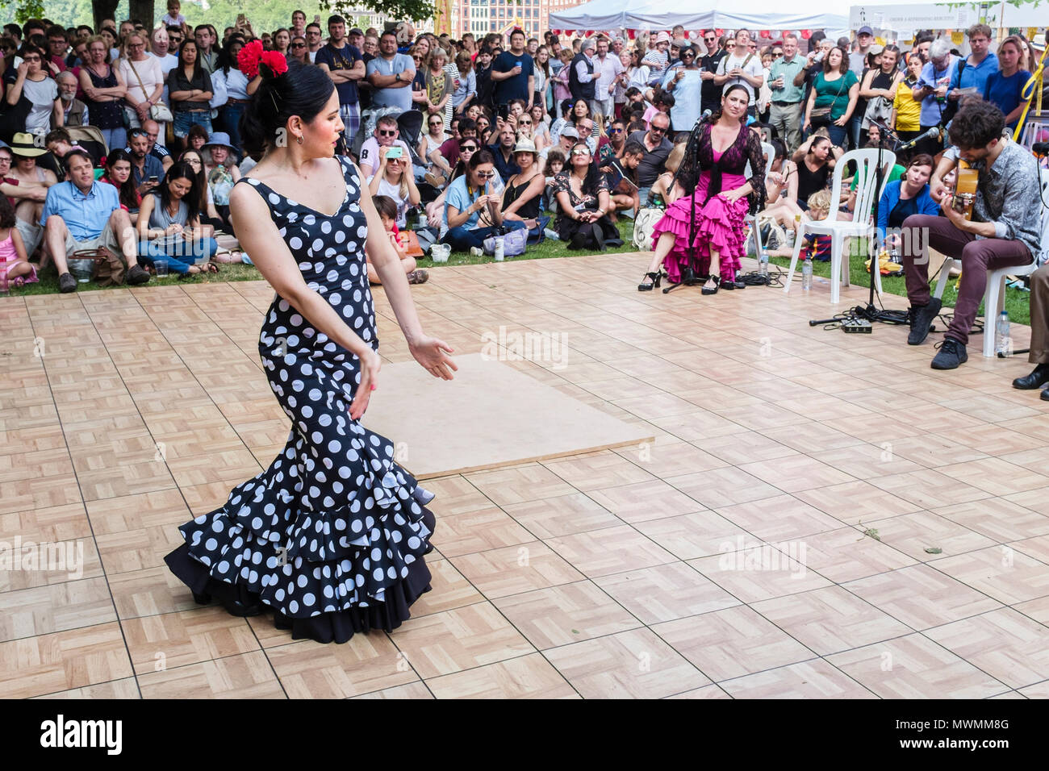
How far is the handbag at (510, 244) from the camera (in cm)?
927.3
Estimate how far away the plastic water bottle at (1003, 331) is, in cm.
628.1
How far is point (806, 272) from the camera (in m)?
8.023
